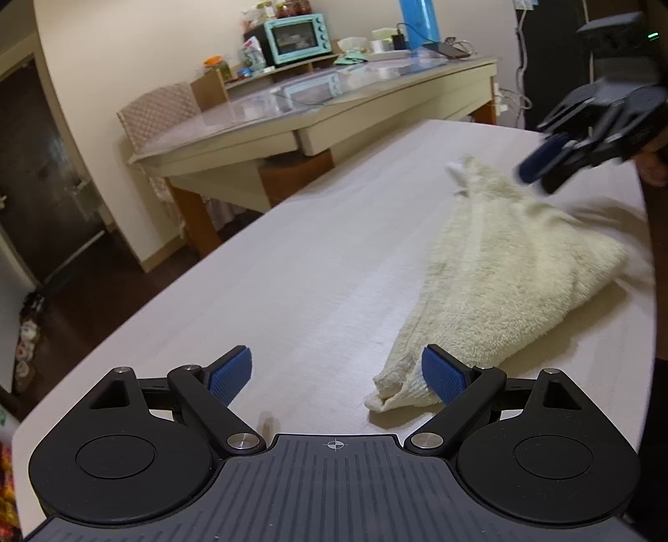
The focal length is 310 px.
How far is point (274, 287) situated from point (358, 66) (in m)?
0.980

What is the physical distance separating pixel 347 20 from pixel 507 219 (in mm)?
1924

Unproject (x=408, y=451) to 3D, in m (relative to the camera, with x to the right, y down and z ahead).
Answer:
(0.016, 0.038, 0.058)

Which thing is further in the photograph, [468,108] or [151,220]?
[151,220]

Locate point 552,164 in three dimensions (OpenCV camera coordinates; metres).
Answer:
(0.159, -0.081, 0.176)

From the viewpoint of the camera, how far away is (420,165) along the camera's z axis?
1.203ft

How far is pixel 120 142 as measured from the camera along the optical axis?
1280mm

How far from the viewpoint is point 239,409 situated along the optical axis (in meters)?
0.174

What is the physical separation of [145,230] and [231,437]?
6.222 ft

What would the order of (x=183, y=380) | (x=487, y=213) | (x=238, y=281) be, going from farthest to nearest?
1. (x=238, y=281)
2. (x=487, y=213)
3. (x=183, y=380)

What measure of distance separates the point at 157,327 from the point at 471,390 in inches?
10.47

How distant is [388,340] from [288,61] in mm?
1868

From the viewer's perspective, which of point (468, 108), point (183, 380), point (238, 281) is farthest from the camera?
point (468, 108)

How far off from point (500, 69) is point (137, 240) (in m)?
2.050

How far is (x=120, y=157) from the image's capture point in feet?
4.326

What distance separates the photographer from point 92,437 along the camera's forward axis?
0.154ft

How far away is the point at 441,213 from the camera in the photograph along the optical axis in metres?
0.276

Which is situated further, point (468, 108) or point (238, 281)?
point (468, 108)

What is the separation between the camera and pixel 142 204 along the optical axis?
1514 mm

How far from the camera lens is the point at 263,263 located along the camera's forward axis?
285 millimetres

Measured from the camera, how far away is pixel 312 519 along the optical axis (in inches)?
1.55

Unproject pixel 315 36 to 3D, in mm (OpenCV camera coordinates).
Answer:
(-118, -1500, 1538)

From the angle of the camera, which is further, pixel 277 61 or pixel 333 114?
pixel 277 61
